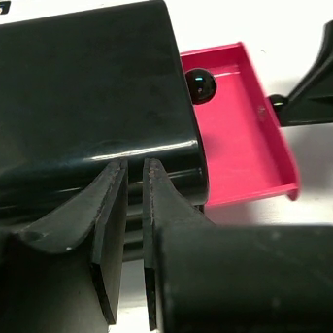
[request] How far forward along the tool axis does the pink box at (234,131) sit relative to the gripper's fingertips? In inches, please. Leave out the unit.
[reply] 6
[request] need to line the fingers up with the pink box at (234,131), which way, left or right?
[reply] right
